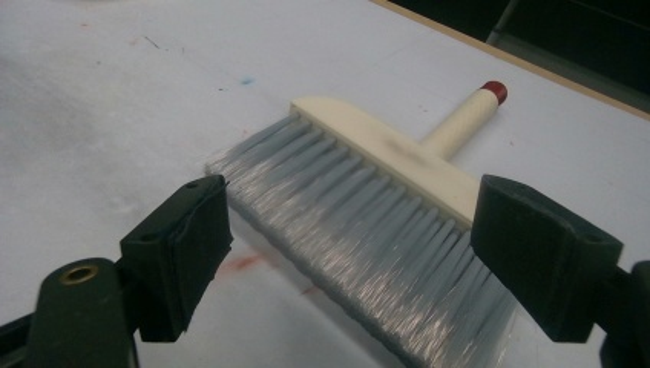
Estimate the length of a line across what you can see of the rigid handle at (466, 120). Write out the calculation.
Actual span ≈ 2.2 cm
Endpoints: (455, 109), (477, 130)
Span in the image = sqrt((477 - 455)^2 + (130 - 109)^2) = 30 px
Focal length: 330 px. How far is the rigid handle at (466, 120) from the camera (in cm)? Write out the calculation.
Depth = focal length * actual span / span in the image = 330 * 2.2 / 30 = 24.2 cm
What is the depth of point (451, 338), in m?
0.130
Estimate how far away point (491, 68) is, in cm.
35.5
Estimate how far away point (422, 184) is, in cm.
16.9
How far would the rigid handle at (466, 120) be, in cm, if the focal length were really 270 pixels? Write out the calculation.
Depth = focal length * actual span / span in the image = 270 * 2.2 / 30 = 19.8 cm
